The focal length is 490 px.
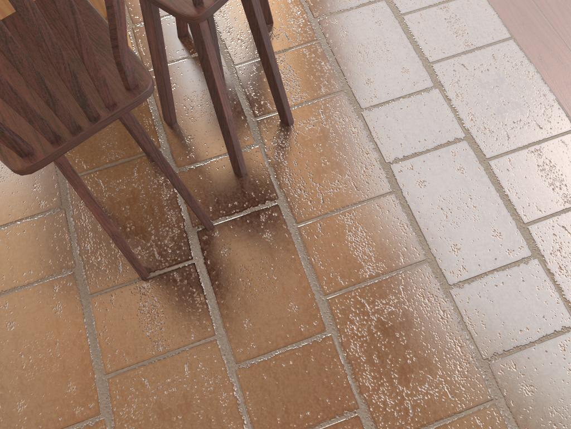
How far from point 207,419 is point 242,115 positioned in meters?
1.21

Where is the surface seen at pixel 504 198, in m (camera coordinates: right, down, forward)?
(0.86, -0.06, 1.93)

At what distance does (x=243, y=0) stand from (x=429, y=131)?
37.8 inches

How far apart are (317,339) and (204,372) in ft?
1.34

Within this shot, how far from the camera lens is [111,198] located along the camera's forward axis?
1.99m

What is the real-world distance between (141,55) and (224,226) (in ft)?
3.09

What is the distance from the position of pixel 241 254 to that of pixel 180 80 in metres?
0.87

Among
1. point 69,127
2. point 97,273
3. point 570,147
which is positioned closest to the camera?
point 69,127

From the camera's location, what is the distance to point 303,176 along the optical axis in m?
2.00

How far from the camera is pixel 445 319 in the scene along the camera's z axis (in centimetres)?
176

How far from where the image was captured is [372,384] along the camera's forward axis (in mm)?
1684

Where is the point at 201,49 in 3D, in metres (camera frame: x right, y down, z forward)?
(-0.25, -0.49, 1.47)

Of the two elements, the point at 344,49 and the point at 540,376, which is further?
the point at 344,49

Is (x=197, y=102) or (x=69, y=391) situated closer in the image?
(x=69, y=391)

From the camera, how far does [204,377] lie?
1.71 metres

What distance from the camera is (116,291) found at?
184 centimetres

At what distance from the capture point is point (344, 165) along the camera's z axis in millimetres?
2013

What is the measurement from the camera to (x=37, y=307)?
1.82m

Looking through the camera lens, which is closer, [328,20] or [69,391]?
[69,391]

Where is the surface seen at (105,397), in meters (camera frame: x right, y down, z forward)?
(-0.62, 0.63, 1.69)

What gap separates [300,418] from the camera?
165cm

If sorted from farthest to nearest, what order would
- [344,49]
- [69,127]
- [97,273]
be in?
[344,49], [97,273], [69,127]

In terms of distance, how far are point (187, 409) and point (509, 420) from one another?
107 centimetres
